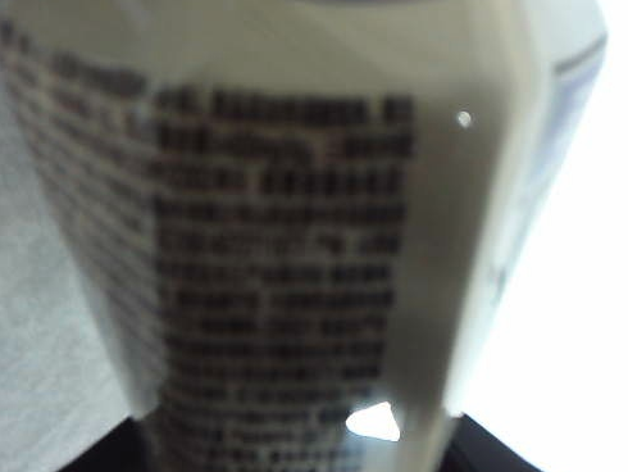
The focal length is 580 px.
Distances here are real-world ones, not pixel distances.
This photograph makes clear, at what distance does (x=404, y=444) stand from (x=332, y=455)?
0.012 metres

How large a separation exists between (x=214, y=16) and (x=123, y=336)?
0.177 feet

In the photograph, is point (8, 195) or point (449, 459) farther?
point (8, 195)

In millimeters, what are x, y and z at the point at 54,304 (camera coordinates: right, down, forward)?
(-145, 38, 318)

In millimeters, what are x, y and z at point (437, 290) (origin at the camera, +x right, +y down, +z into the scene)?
(14, 6, 64)

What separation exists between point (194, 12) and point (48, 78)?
1.05 inches

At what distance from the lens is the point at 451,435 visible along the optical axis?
92 millimetres

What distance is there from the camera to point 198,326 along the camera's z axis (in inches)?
2.24

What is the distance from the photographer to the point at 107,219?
6.0cm

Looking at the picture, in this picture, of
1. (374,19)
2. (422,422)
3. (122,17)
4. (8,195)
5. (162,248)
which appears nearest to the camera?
(162,248)

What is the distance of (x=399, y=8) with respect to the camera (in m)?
0.162

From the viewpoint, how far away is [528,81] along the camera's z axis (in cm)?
24.2

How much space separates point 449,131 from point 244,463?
0.043 m

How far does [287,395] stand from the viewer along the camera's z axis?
0.062 metres

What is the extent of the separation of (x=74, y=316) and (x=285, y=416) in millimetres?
312

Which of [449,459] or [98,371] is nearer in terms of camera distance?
[449,459]

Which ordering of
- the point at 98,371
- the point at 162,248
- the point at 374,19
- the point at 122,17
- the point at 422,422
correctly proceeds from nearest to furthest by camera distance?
the point at 162,248, the point at 422,422, the point at 122,17, the point at 374,19, the point at 98,371

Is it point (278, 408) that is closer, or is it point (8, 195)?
point (278, 408)

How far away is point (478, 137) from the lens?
0.608 feet

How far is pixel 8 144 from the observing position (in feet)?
0.785

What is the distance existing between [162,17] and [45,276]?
9.43 inches

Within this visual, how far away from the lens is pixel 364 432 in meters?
0.068

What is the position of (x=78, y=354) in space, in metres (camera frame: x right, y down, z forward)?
(-0.151, 0.076, 0.366)
